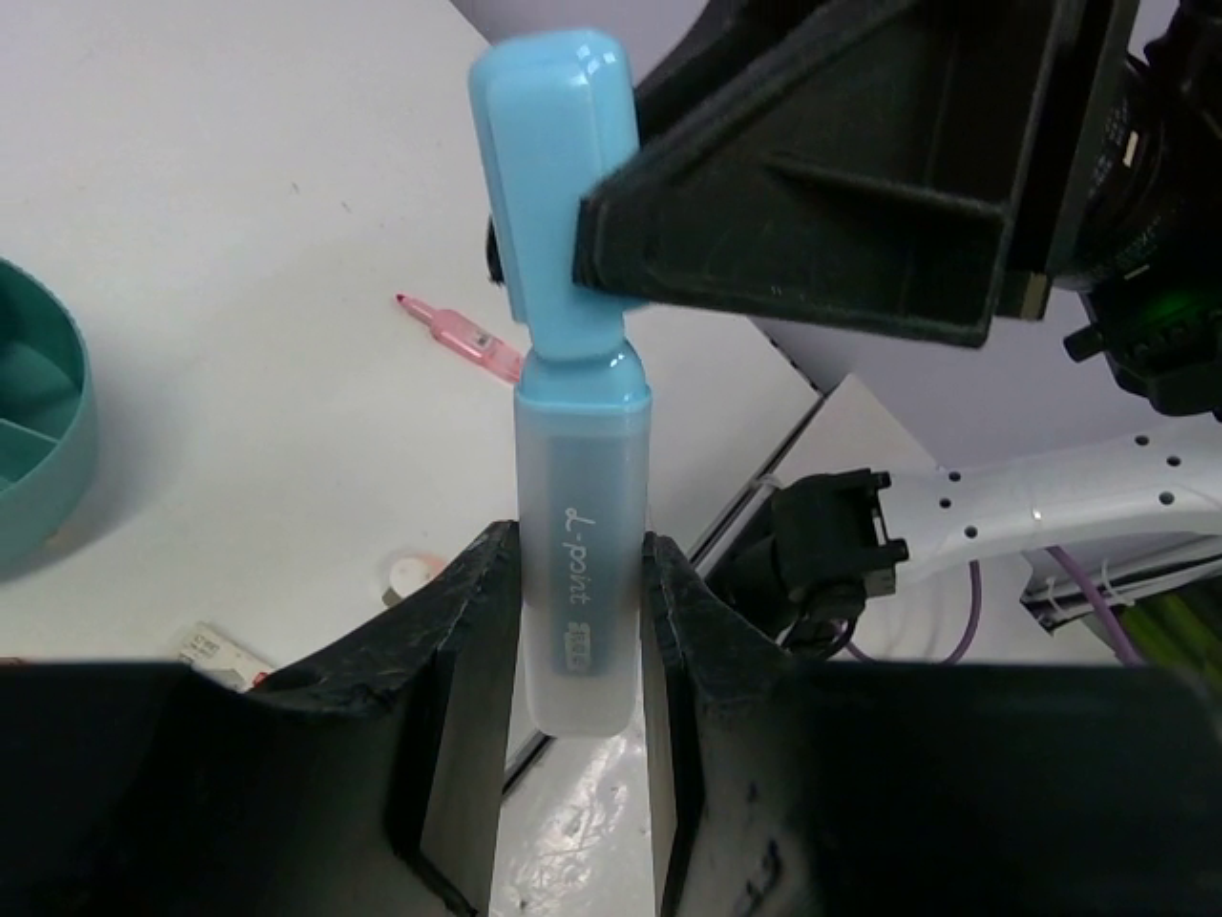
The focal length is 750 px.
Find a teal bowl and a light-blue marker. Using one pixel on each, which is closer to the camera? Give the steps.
Teal bowl: pixel (48, 409), depth: about 39.1 cm
Light-blue marker: pixel (554, 109), depth: about 9.8 cm
Depths: 9.8 < 39.1
Closer to the camera: light-blue marker
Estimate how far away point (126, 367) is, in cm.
44.0
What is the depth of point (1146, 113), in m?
0.175
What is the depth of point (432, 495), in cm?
49.5
